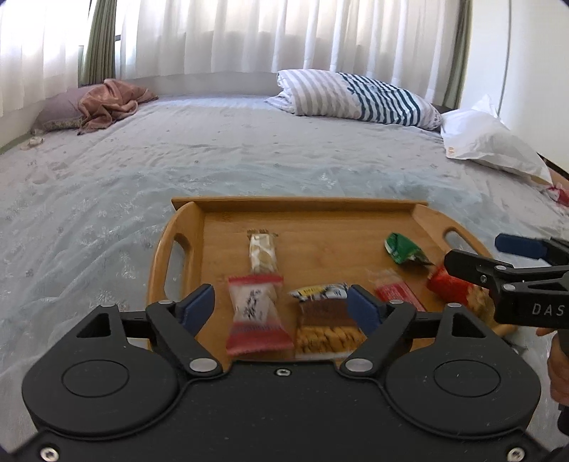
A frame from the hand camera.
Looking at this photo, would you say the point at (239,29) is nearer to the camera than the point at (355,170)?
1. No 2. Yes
1. No
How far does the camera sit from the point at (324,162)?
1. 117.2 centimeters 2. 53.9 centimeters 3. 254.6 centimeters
2. 53.9 centimeters
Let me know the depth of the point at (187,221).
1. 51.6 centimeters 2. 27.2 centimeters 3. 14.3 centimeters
2. 27.2 centimeters
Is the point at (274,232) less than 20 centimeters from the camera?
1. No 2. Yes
1. No
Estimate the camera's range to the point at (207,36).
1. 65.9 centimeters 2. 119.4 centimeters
2. 119.4 centimeters
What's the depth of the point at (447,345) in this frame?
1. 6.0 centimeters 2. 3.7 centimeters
1. 6.0 centimeters
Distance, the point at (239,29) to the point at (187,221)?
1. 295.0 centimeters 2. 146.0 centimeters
2. 146.0 centimeters
